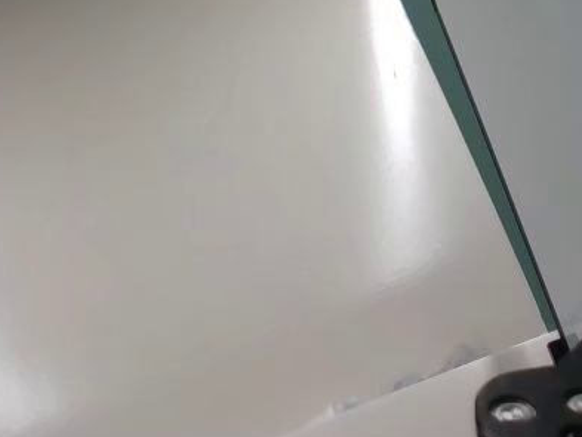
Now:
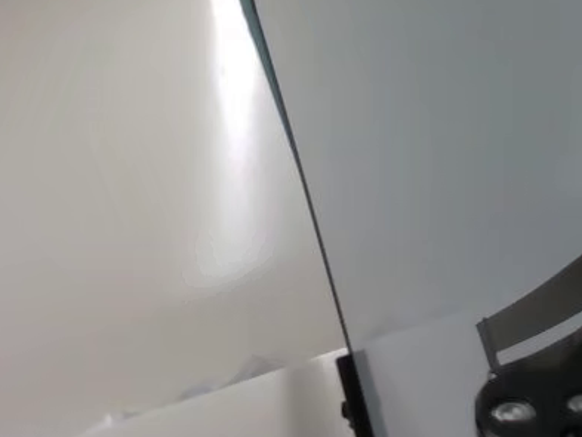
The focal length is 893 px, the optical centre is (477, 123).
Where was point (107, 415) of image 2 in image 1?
[328, 407]
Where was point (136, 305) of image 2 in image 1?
[341, 302]
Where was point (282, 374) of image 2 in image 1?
[488, 361]
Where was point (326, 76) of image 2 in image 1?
[532, 62]
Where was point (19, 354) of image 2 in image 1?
[241, 354]
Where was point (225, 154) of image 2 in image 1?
[406, 153]
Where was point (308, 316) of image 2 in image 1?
[502, 304]
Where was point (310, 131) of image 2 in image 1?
[507, 119]
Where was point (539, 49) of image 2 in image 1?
out of view
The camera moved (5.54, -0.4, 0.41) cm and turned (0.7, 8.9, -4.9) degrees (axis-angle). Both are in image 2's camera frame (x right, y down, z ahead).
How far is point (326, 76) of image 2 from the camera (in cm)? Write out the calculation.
Match in image 1: (532, 62)
Lens distortion: small
Without the rotation = (532, 62) rotated by (-0.7, -8.9, 4.9) degrees = (398, 72)
Parallax in x = 398 - 326 = 72 px
Pixels from centre = 398 - 477 = -79 px
Depth = (focal length · move right - pixels from centre · move ahead) / parallax = (893 · 5.54 - (-79) · 0.41) / 72 = (4947.22 - (-32.39)) / 72 = 4979.61 / 72 = 69.2 cm
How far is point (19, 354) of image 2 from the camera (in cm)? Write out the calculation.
Match in image 1: (241, 354)
Lens distortion: too large to triangulate
Depth ≈ 124.2 cm
